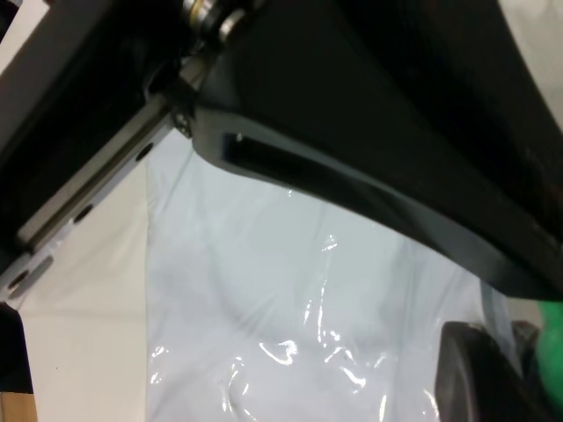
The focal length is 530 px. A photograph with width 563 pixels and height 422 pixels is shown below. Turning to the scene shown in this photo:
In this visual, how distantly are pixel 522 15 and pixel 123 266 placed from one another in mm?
248

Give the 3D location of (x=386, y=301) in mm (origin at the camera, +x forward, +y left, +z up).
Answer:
(199, -41, -32)

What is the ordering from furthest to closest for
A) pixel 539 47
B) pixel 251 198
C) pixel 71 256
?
pixel 71 256 → pixel 251 198 → pixel 539 47

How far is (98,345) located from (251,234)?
0.134m

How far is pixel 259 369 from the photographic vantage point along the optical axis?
232 mm

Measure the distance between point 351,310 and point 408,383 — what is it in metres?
0.035

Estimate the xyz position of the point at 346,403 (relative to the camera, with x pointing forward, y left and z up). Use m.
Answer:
(0.199, -0.026, -0.070)

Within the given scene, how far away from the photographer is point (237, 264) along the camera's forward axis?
259mm

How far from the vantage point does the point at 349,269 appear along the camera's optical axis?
213 mm

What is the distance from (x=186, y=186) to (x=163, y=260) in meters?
0.044

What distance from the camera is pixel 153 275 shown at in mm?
304

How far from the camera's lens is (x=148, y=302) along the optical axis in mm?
300

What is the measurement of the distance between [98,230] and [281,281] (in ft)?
0.572

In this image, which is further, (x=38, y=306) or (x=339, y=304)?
(x=38, y=306)

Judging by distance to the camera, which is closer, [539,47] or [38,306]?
[539,47]

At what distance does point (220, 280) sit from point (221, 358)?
0.037 m

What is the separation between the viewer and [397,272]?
199 millimetres

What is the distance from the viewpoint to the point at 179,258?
0.292 meters

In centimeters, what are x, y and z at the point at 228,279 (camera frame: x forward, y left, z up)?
(26.1, 2.4, -3.1)

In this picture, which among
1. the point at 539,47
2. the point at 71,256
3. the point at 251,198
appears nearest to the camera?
the point at 539,47

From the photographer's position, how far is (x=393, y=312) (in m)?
0.196

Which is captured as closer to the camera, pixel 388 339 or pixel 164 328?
pixel 388 339

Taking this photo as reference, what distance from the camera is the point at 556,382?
0.104m
